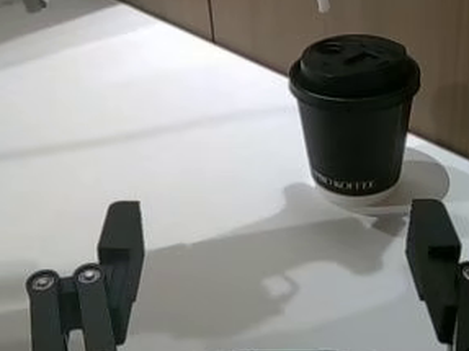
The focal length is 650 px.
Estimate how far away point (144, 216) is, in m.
0.478
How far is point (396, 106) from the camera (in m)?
0.418
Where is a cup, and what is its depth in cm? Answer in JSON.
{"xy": [353, 82], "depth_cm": 41.6}
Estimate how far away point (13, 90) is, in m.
0.687
